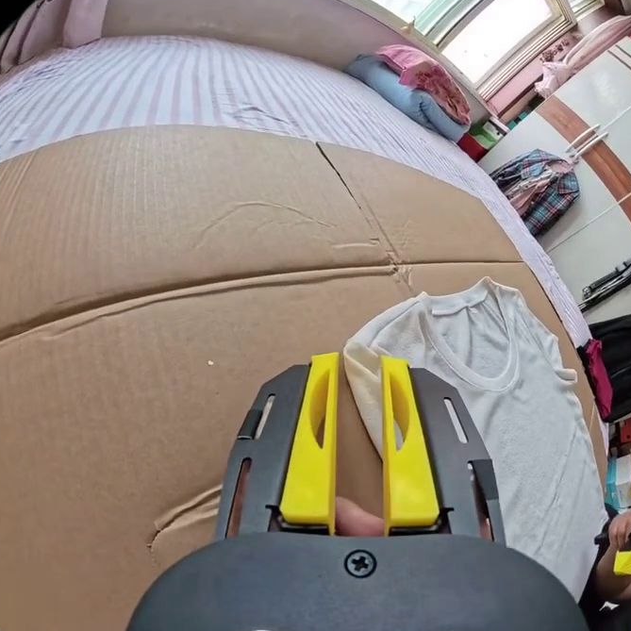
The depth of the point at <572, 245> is 158.0cm.
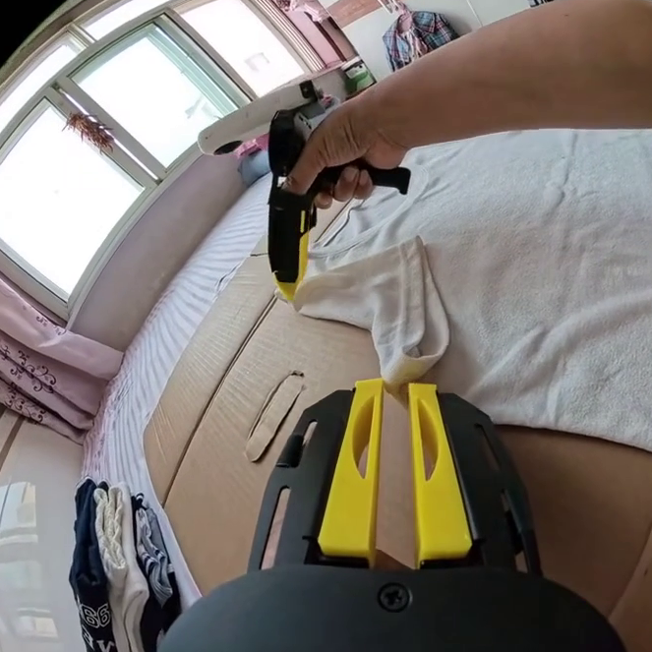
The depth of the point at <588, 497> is 10.3cm.
